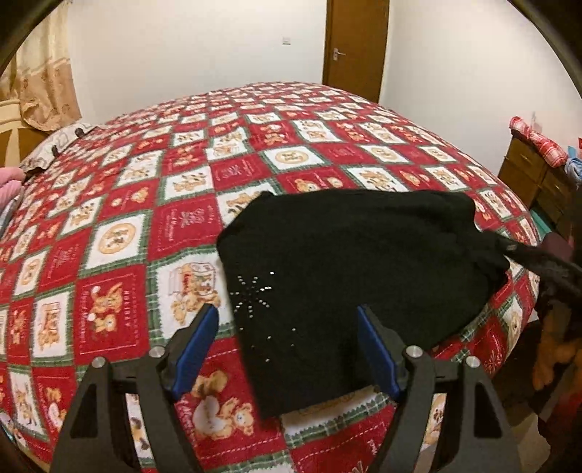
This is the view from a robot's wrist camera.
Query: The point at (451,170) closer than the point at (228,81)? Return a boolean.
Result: True
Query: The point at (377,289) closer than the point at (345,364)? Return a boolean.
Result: False
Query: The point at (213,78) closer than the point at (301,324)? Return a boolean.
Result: False
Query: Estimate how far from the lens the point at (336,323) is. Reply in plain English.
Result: The point at (336,323) lies at roughly 5.3 inches from the camera.
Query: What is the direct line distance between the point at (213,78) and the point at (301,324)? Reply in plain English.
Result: distance from the point at (213,78) to the point at (301,324) is roughly 93.0 inches
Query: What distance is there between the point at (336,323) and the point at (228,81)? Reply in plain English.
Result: The vector from the point at (336,323) to the point at (228,81) has a length of 93.8 inches.
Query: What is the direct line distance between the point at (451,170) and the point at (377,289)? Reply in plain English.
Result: In the real scene, the point at (451,170) and the point at (377,289) are separated by 16.6 inches, point to point.
